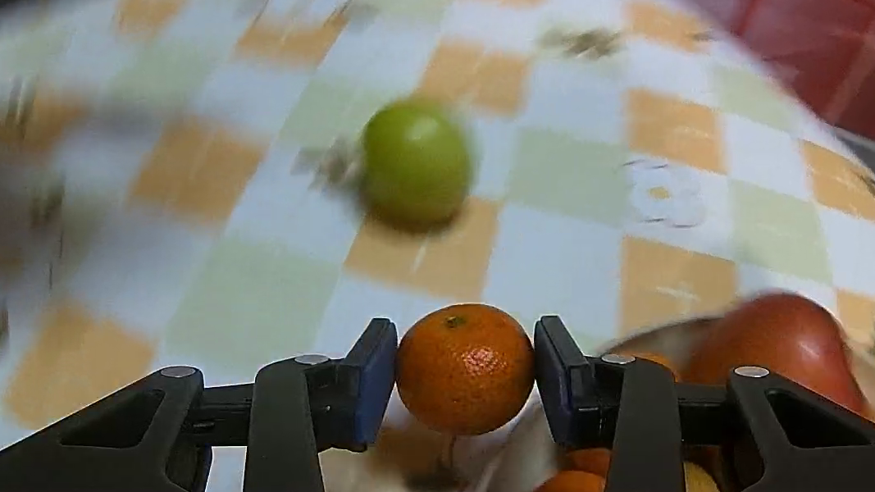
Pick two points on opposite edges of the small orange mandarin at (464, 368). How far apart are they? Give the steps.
Physical size ≈ 2.9 cm
Opposite edges: (464, 304), (464, 435)
Apparent size = 435 - 304 = 131 px
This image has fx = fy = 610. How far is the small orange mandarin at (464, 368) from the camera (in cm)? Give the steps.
Depth = focal length * physical size / apparent size = 610 * 2.9 / 131 = 13.5 cm
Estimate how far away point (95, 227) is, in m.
0.231
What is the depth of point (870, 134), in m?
0.782
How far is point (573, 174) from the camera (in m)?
0.281
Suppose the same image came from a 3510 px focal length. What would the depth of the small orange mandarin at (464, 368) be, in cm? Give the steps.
Depth = focal length * physical size / apparent size = 3510 * 2.9 / 131 = 77.7 cm
